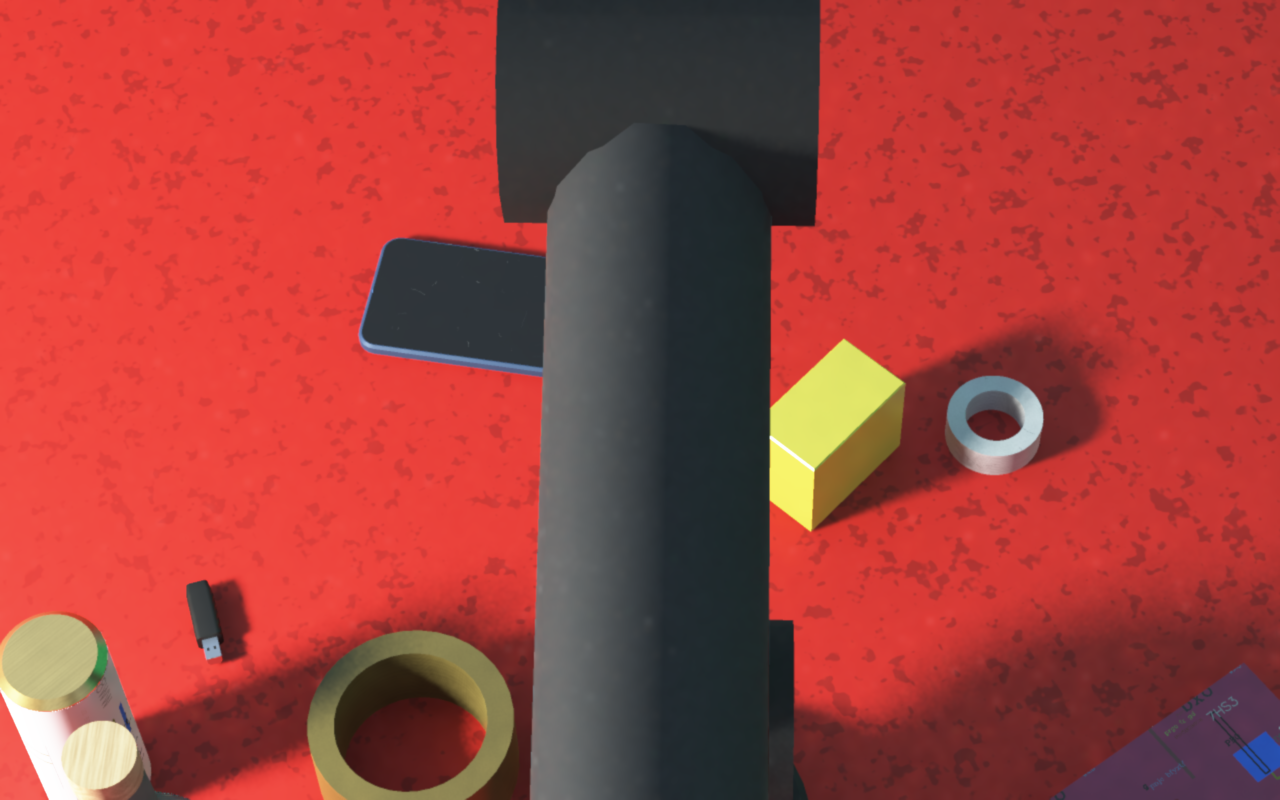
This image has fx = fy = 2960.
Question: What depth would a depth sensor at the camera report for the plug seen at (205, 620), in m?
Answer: 1.53

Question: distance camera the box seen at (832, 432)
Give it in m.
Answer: 1.52

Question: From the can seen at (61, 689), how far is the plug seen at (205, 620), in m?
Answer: 0.16

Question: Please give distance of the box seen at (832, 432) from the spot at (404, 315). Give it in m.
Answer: 0.26

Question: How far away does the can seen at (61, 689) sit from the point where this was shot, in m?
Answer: 1.37

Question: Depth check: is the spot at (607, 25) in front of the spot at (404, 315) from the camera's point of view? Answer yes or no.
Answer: yes

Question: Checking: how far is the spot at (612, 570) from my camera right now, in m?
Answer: 0.93

